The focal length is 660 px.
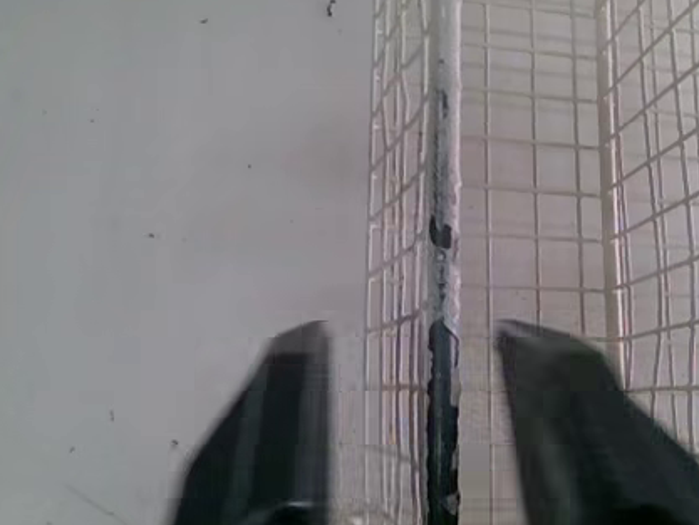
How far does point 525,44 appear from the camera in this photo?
0.682 feet

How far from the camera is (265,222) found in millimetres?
184

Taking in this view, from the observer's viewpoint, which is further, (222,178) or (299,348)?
(222,178)

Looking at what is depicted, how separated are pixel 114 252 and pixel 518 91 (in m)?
0.128

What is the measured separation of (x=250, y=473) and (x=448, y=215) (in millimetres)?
43

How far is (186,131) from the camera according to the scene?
7.30 inches

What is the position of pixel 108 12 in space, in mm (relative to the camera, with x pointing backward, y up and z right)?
(-188, 70, -68)

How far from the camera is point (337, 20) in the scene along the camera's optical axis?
19.9cm

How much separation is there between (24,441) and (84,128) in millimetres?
85

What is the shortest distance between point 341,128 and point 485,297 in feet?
0.211

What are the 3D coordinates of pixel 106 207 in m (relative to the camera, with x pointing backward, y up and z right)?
(-0.178, 0.015, -0.066)

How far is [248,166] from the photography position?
186mm

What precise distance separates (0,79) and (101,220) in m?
0.047

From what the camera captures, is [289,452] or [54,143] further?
[54,143]

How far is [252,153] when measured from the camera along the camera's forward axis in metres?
0.187

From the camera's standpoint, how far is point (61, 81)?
0.182m

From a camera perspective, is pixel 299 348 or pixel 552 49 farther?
pixel 552 49

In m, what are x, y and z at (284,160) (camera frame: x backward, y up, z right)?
(-0.188, 0.029, -0.019)

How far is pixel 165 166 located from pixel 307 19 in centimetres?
6.1

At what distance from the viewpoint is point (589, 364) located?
80 mm

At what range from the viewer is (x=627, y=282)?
0.197m
